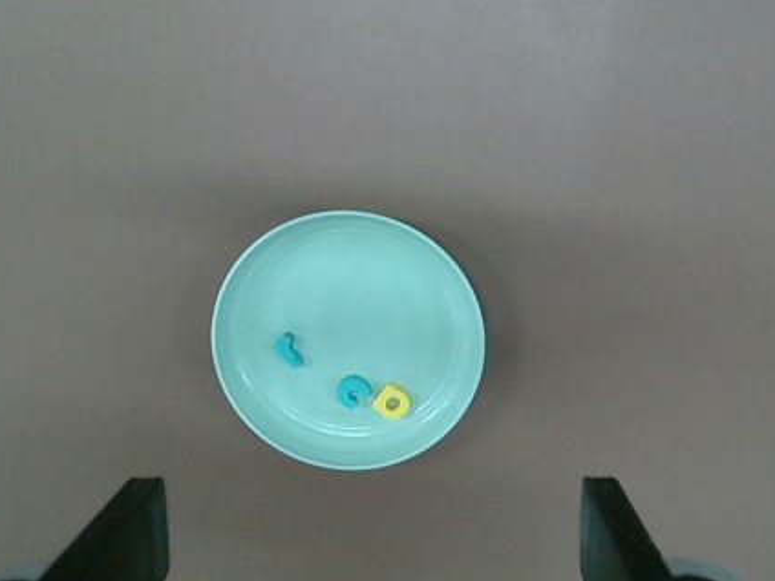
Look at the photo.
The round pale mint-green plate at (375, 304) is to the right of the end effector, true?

No

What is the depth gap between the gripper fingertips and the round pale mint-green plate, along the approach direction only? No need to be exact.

363 millimeters

